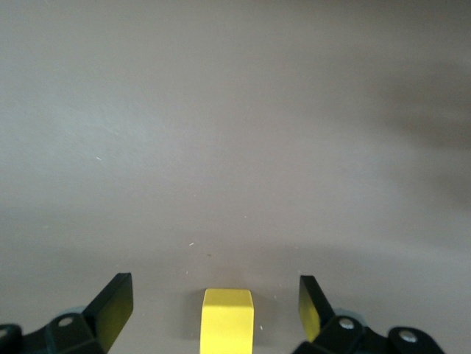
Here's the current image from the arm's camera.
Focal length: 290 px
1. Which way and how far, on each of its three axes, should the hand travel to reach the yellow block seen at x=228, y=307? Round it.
right by 0cm, down by 7cm and forward by 10cm
